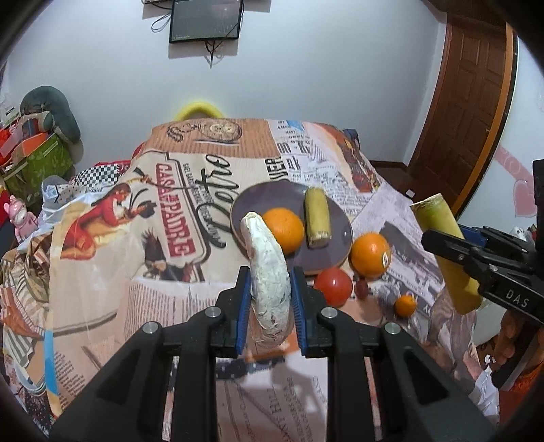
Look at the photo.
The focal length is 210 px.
### depth of the surface at [423, 100] relative to the surface at [170, 149], how much more
In centimetres, please. Roughly is fine. Number only.
101

### Looking at this photo, what's the depth of the surface at [198, 102] (centimetres)? Roughly is fine. Number only.
108

### Which one's further back, the surface at [157, 305] or the surface at [308, 376]?
surface at [157, 305]

### How far does the camera sit from the surface at [363, 256] (centimetres)? Roughly is fine. Number only.
27

### Estimate depth: the surface at [406, 327]. In centimetres, please. Roughly is fine. Number only.
22

### Checking: how far is the surface at [170, 149] from the surface at [423, 100] (centimetres)? Roughly is fine. Number only.
229

### Say how far the surface at [308, 376] is from the surface at [157, 305]. In centimetres, please. Roughly is fine. Number only.
18

